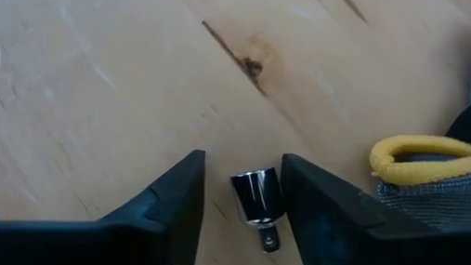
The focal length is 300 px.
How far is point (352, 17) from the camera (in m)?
0.107
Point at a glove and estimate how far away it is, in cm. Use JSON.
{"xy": [445, 167], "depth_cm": 8.5}
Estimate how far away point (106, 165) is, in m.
0.098
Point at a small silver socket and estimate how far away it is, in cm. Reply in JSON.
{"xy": [255, 200], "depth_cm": 9.3}
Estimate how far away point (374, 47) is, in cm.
10.6
